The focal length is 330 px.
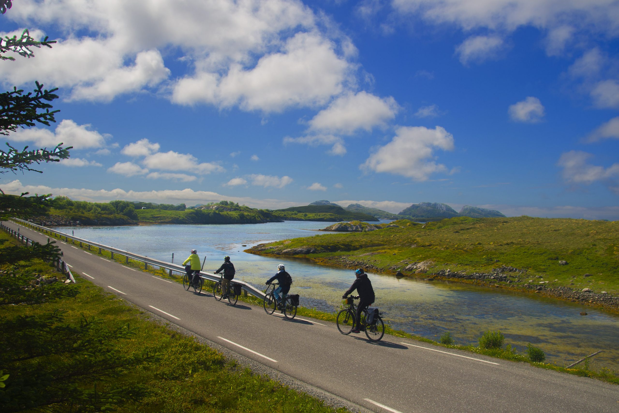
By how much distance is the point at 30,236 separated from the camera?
4838cm

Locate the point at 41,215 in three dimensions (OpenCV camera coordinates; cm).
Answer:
(-451, 15, 547)

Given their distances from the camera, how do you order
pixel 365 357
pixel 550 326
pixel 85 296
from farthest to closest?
pixel 550 326, pixel 85 296, pixel 365 357

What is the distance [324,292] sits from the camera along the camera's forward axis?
31.0 m

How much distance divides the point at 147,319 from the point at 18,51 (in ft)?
40.2

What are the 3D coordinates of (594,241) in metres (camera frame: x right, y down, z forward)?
(35.36, 4.38, 40.41)

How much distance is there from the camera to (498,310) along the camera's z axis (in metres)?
25.8

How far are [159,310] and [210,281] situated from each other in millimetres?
9207

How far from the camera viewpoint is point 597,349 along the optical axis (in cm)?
1758

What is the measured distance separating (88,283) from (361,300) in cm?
1840

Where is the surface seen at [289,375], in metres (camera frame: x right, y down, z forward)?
(-0.60, 4.98, 9.59)

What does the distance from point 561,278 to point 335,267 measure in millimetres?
27964

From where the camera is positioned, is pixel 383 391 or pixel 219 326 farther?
pixel 219 326

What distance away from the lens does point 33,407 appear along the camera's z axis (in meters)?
3.91

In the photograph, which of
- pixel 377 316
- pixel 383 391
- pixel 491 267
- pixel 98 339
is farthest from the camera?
pixel 491 267

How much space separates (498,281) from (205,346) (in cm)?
3541

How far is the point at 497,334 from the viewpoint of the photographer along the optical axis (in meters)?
15.3

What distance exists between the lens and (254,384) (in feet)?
28.6

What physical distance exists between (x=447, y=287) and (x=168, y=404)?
110ft

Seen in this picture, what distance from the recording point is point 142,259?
109ft

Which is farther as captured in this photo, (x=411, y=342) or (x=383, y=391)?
(x=411, y=342)

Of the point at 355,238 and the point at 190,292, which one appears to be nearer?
the point at 190,292

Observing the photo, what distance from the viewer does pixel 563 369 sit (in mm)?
11281
